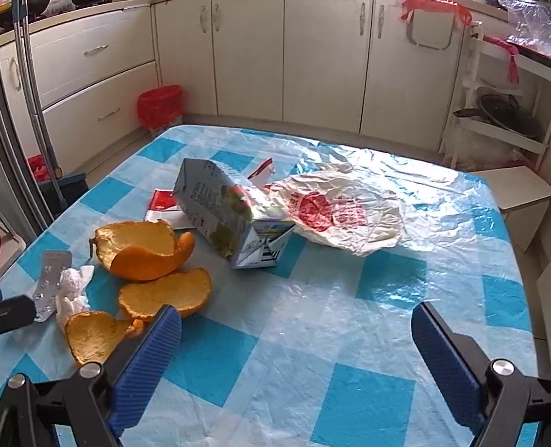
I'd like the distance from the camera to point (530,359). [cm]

I'd say 14.8 cm.

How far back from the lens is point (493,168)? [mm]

It's roughly 851 mm from the lens.

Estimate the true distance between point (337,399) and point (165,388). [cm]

Around 10.8 cm.

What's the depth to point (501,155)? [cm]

It's about 81.6 cm away.

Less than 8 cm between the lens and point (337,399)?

nope

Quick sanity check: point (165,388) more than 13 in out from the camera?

nope

